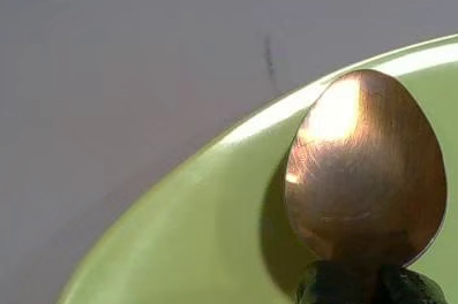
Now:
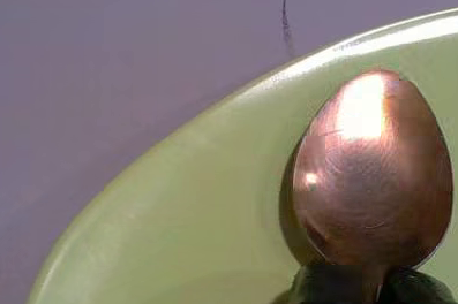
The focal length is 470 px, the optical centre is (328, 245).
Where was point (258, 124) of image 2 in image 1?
[248, 159]
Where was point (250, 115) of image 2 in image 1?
[240, 150]
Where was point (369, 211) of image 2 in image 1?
moved
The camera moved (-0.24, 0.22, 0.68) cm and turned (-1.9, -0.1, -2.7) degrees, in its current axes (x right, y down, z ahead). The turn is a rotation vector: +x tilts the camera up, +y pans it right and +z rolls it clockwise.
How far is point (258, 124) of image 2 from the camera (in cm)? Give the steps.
Same point in image 1: (248, 159)
Lens distortion: small
Without the rotation = (248, 159) rotated by (1.9, 0.1, 2.7) degrees = (253, 139)
Disparity in y = 139 - 124 = 15 px
Pixels from centre = 139 - 245 = -106 px
Depth = (focal length · move down - pixels from centre · move ahead) / disparity = (470 · 0.22 - (-106) · 0.68) / 15 = (103.4 - (-72.08)) / 15 = 175.48 / 15 = 11.7 cm
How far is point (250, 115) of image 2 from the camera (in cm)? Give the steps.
Same point in image 1: (240, 150)
Lens distortion: small
Without the rotation = (240, 150) rotated by (1.9, 0.1, 2.7) degrees = (245, 130)
Disparity in y = 130 - 115 = 15 px
Pixels from centre = 130 - 245 = -115 px
Depth = (focal length · move down - pixels from centre · move ahead) / disparity = (470 · 0.22 - (-115) · 0.68) / 15 = (103.4 - (-78.2)) / 15 = 181.6 / 15 = 12.1 cm
